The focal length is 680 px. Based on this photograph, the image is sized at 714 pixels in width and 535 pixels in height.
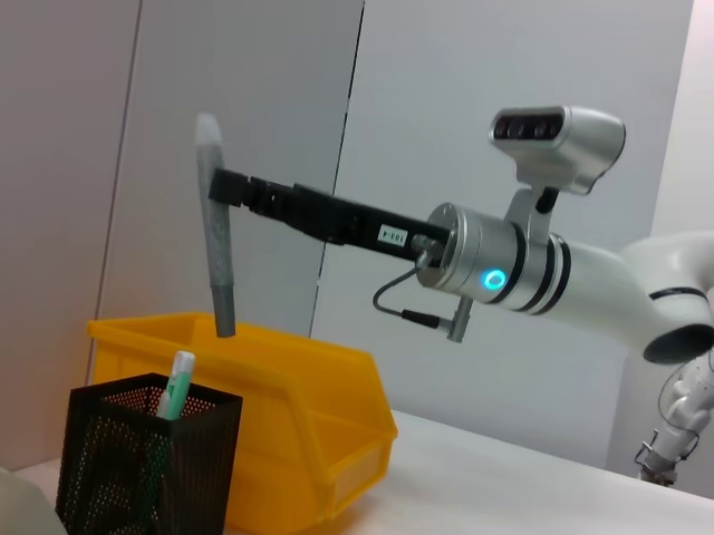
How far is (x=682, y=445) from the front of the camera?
6.217 feet

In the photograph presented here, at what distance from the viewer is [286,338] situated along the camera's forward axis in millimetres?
604

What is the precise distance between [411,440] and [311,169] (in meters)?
0.358

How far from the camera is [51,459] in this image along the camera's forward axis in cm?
55.9

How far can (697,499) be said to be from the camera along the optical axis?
724 mm

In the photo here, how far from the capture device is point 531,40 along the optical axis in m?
0.844

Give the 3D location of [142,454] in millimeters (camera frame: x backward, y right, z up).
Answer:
(-365, -111, -98)

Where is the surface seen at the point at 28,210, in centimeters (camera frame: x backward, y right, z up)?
(-49.6, -23.2, 4.3)

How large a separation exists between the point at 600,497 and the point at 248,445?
39.5cm

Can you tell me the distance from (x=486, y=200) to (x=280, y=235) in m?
0.267

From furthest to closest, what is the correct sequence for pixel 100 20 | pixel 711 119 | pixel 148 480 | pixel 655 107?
pixel 711 119, pixel 655 107, pixel 100 20, pixel 148 480

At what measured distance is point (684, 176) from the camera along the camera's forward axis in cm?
233.4

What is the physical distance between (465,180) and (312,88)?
0.740 ft

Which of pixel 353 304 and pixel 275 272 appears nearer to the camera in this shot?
pixel 275 272

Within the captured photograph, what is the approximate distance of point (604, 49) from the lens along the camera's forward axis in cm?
81.7

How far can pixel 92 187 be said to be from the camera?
1.790 feet

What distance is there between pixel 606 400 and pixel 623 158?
29.2cm

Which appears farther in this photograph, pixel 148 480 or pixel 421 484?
pixel 421 484

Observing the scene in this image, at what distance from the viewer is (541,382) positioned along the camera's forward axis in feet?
2.802

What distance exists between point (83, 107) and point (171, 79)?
10.4cm

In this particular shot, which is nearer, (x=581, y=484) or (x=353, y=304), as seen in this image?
(x=581, y=484)

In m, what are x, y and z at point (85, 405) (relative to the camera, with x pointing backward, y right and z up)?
(-0.377, -0.146, -0.075)

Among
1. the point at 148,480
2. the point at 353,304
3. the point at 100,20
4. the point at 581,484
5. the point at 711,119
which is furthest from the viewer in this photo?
the point at 711,119
